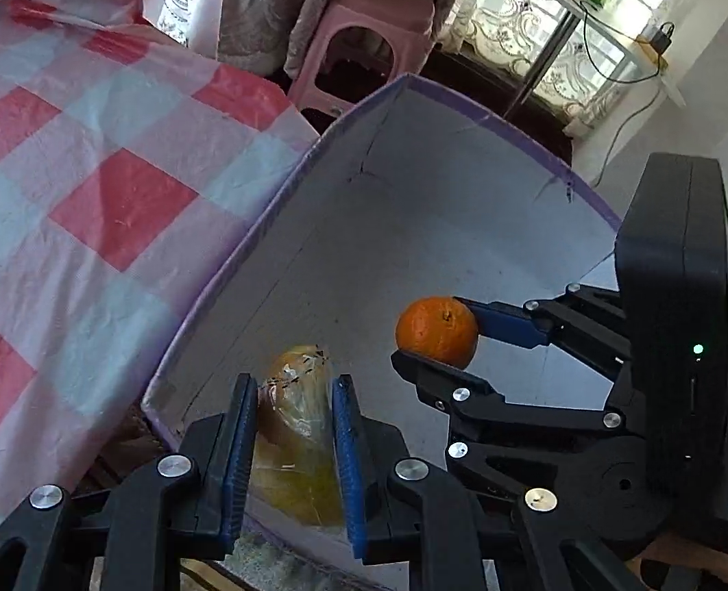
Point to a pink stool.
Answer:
(364, 29)

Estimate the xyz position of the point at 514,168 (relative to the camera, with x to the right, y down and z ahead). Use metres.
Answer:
(0.133, -0.107, 0.338)

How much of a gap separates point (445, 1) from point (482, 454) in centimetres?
153.4

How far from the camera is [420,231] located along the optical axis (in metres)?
0.38

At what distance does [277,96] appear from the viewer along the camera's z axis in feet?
0.77

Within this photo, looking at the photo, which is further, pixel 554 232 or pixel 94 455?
pixel 554 232

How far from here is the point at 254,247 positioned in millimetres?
192

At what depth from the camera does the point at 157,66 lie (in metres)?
0.22

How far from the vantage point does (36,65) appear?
18.9cm

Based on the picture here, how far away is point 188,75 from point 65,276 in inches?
6.08

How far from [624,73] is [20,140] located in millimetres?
1932

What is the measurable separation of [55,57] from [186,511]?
30.2cm

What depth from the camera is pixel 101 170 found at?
0.17 m

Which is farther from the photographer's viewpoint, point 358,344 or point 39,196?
point 358,344

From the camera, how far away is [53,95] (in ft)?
0.60

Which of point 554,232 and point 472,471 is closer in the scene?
point 472,471

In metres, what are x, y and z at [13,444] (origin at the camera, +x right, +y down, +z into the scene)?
(-0.129, 0.059, 0.111)

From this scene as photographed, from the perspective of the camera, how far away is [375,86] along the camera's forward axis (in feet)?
4.56
